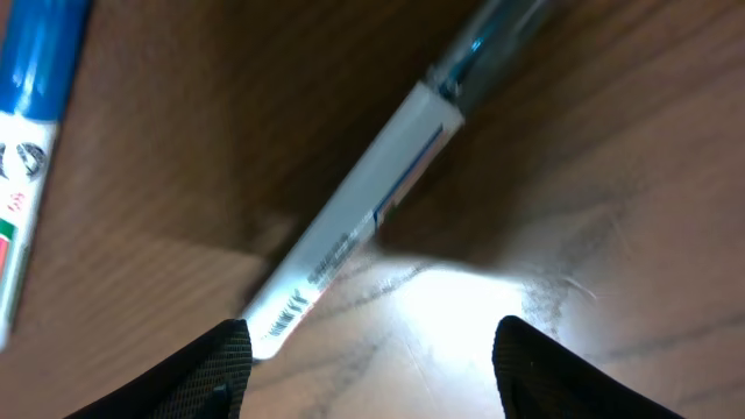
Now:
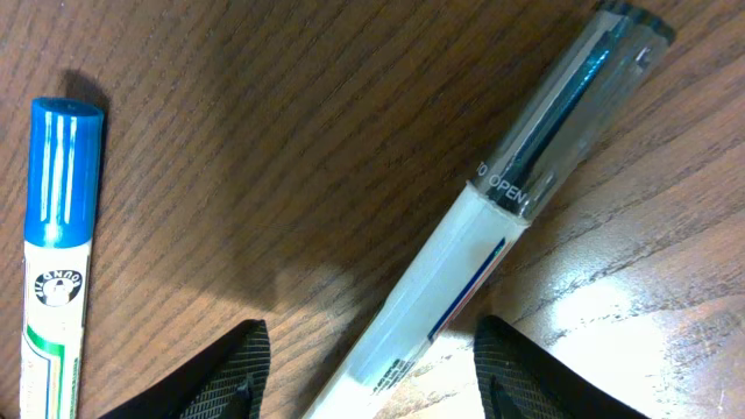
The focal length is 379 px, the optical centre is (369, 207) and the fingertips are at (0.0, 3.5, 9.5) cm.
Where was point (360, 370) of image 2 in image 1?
[307, 250]
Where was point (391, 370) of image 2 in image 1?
[338, 246]
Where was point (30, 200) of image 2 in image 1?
[7, 65]
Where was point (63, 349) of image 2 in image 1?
[14, 231]
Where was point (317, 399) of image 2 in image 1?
[260, 294]
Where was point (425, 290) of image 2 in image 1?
[376, 168]
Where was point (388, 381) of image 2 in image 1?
[334, 257]
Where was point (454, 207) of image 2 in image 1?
[407, 100]
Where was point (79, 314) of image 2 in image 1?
[35, 200]
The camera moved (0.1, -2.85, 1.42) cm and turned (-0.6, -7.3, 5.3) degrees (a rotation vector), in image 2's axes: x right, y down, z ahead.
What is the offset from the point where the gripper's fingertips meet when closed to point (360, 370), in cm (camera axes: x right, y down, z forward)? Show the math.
Same point in image 1: (307, 250)
Lens distortion: small
Corrected for the turn = (307, 250) rotated by (0.6, 7.3, -5.3) degrees = (360, 249)
Disparity in y = 249 - 370 = -121 px
Pixels from centre = 249 - 207 = 42 px
Depth = (focal length × move down - pixels from centre × move ahead) / disparity = (379 × (-2.85) - 42 × 1.42) / (-121) = (-1080.15 - 59.64) / (-121) = -1139.79 / (-121) = 9.4 cm
Right of the camera = (x - centre x) × depth / focal length = (360 - 369) × 9.4 / 379 = -0.2 cm
Down from the camera = (y - centre y) × depth / focal length = (370 - 207) × 9.4 / 379 = 4.0 cm
From the fingertips = (right, down, depth) - fingertips = (-0.2, 4.0, 9.4) - (0.0, 3.5, 9.5) = (-0.2, 0.5, -0.1) cm
Between the fingers? yes
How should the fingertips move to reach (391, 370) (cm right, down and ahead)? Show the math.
Same point in image 1: (338, 246)
Lens distortion: small
Corrected for the turn = (338, 246) rotated by (0.6, 7.3, -5.3) degrees = (390, 242)
Disparity in y = 242 - 370 = -128 px
Pixels from centre = 242 - 207 = 35 px
Depth = (focal length × move down - pixels from centre × move ahead) / disparity = (379 × (-2.85) - 35 × 1.42) / (-128) = (-1080.15 - 49.7) / (-128) = -1129.85 / (-128) = 8.8 cm
Right of the camera = (x - centre x) × depth / focal length = (391 - 369) × 8.8 / 379 = 0.5 cm
Down from the camera = (y - centre y) × depth / focal length = (370 - 207) × 8.8 / 379 = 3.8 cm
From the fingertips = (right, down, depth) - fingertips = (0.5, 3.8, 8.8) - (0.0, 3.5, 9.5) = (0.5, 0.3, -0.7) cm
Between the fingers? yes
